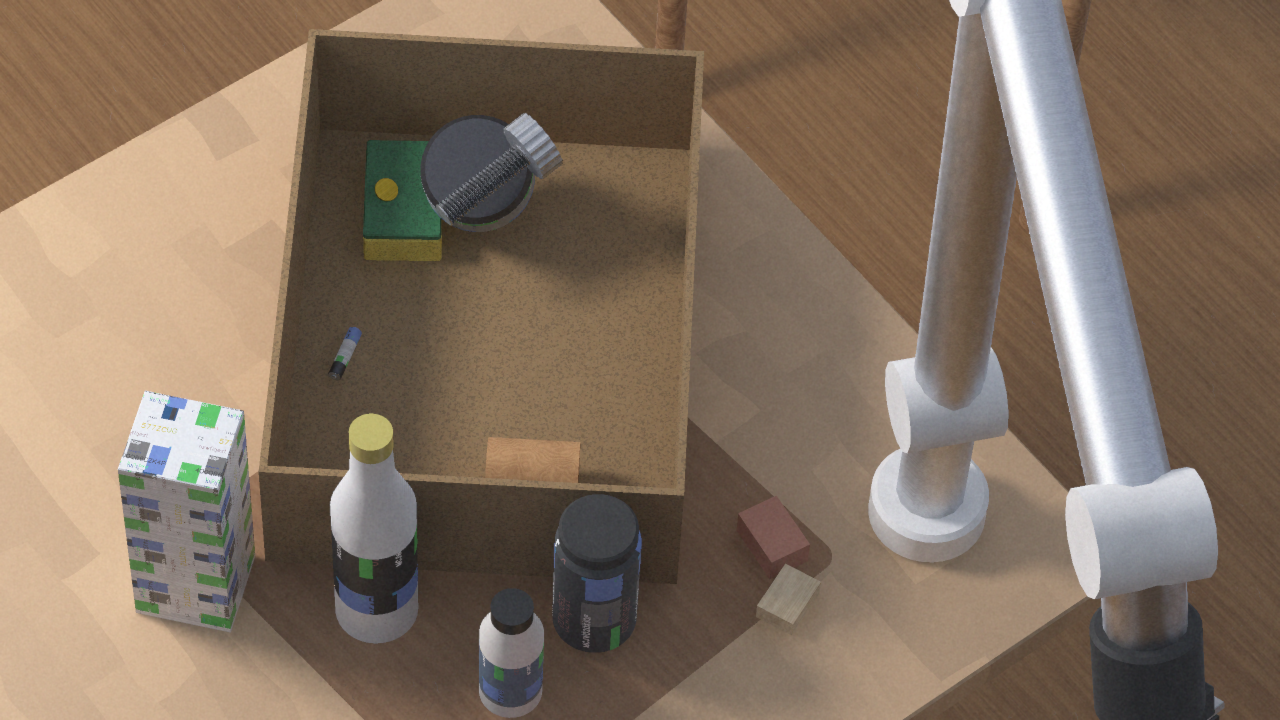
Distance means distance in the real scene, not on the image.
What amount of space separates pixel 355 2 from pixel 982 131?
1.565 meters

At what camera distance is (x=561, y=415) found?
3106 millimetres

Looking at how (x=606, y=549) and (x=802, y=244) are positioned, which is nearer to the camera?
(x=606, y=549)

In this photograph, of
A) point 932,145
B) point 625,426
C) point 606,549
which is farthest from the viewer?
point 932,145

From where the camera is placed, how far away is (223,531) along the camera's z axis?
2.887m

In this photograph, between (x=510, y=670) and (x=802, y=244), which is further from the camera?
(x=802, y=244)

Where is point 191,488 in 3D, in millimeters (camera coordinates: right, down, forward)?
(-306, 88, 2842)

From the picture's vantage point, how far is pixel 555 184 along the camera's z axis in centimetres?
322.7

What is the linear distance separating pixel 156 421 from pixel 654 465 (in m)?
0.409

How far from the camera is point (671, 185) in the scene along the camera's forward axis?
323.1cm

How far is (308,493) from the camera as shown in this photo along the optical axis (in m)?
2.951

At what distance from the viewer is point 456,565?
302.3cm

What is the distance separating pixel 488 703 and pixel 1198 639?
2.181 ft

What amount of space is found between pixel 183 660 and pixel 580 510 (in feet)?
1.027

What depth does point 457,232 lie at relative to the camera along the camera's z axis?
10.492 feet

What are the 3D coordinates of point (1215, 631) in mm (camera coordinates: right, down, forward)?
(520, 245, 3761)

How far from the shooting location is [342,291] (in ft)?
10.378

